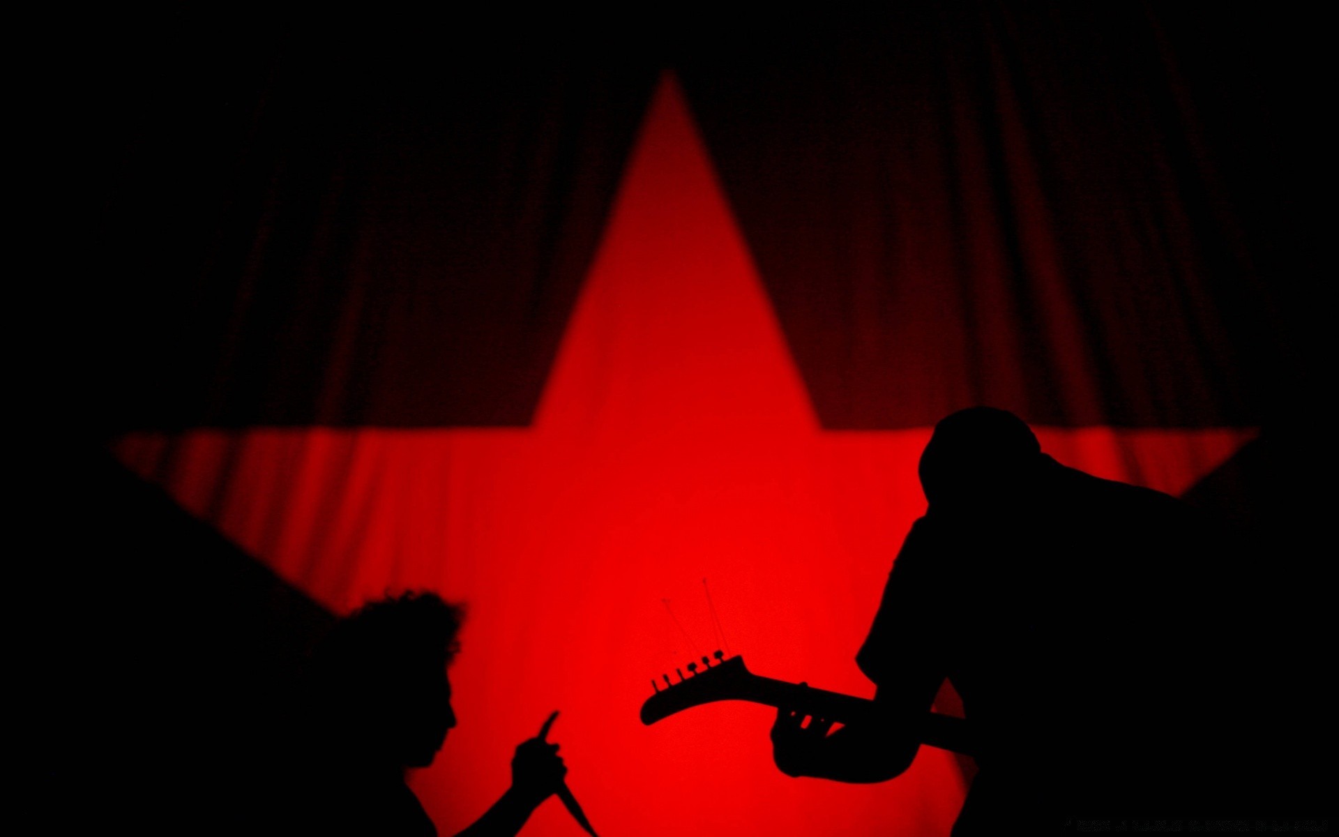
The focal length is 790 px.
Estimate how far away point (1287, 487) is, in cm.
177.6
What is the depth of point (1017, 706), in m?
1.188
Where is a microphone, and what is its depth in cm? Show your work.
Location: (565, 789)
Endpoints: (544, 722), (591, 836)
Size in pixels = √((591 - 544)² + (836 - 722)²) = 123 px
Physical size ≈ 19.3 cm
Distance from the camera = focal length · physical size / size in pixels = 790 · 19.3 / 123 = 124.0 cm
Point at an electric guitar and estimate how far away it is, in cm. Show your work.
Location: (784, 697)
Endpoints: (653, 681), (969, 729)
Size in pixels = √((969 - 653)² + (729 - 681)²) = 320 px
Physical size ≈ 54.6 cm
Distance from the camera = focal length · physical size / size in pixels = 790 · 54.6 / 320 = 134.8 cm
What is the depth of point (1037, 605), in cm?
122.6
